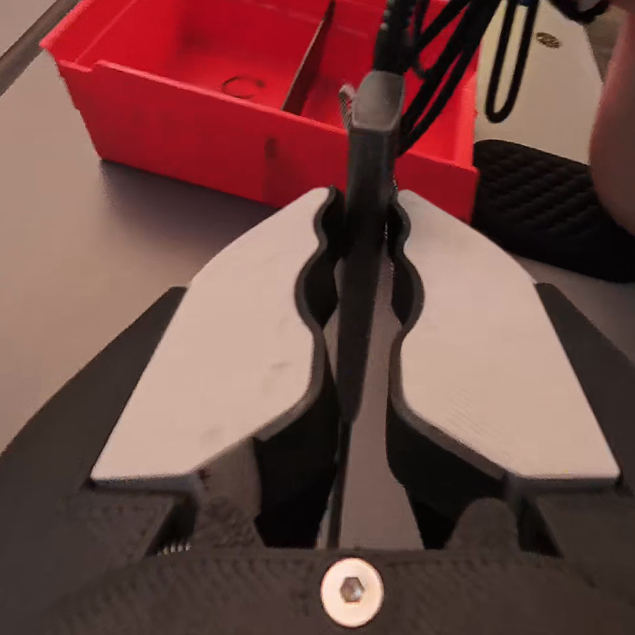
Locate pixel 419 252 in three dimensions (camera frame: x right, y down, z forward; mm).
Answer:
(21, -13, 100)

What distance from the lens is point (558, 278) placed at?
0.414 metres

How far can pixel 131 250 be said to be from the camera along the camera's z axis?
0.370 meters

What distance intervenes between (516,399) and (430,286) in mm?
27

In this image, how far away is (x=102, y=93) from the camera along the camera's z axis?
0.329 m

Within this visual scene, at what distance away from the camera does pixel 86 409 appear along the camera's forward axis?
79 millimetres

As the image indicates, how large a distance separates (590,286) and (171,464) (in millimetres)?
426

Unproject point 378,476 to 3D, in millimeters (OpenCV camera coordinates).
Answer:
(38, 89, 322)

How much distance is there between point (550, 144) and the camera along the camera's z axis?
497 millimetres

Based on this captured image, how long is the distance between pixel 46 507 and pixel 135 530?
0.012 m

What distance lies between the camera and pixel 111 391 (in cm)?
8.1

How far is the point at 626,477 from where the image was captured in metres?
0.064

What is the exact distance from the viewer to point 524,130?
0.502 m

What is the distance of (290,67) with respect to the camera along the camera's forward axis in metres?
0.485

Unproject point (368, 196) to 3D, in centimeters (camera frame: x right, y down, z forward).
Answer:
(1.2, -2.8, 11.1)
